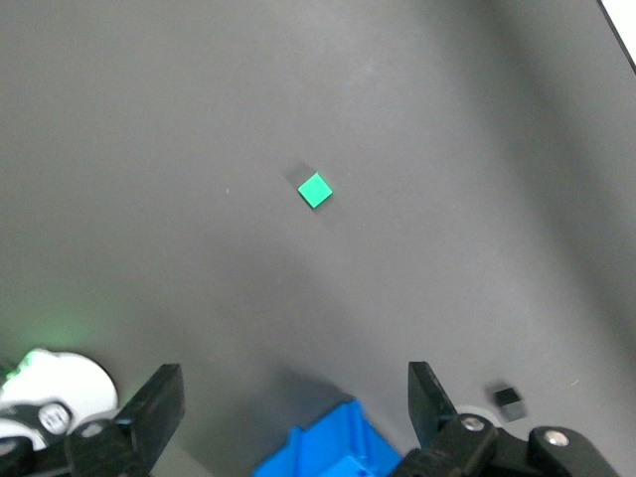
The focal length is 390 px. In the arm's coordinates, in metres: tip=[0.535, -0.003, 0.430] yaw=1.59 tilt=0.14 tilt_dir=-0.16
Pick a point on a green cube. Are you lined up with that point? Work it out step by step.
Green cube: pixel (314, 191)
Spot straight below the gripper: (320, 220)
Gap right in the image ≈ -0.007 m
Gap up in the image ≈ 0.047 m
Image right, in the arm's axes = (cos(yaw), sin(yaw)) = (cos(1.59), sin(1.59)) = (-0.019, 1.000)
Image up, in the arm's axes = (-sin(yaw), cos(yaw)) = (-1.000, -0.019)
Move = gap right * image right + gap up * image up = -0.007 * (-0.019, 1.000) + 0.047 * (-1.000, -0.019) = (-0.047, -0.008) m
Target = tip + move = (0.535, -0.003) + (-0.047, -0.008) = (0.488, -0.011) m
Length of the move = sqrt((-0.047)^2 + (-0.008)^2) = 0.048 m
Lined up (within 0.02 m)? 0.048 >= 0.02, so no
